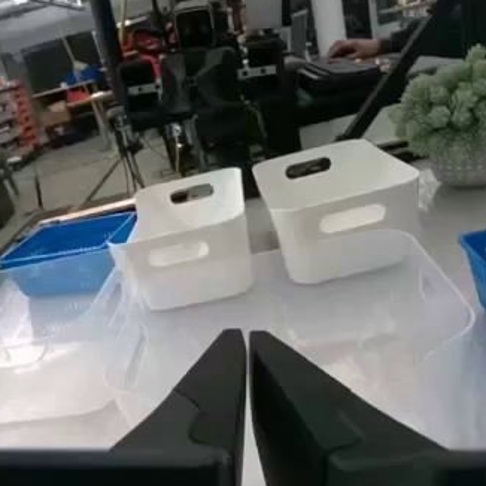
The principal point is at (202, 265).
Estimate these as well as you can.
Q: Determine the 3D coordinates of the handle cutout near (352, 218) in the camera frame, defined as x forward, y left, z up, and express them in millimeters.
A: (453, -141, 44)
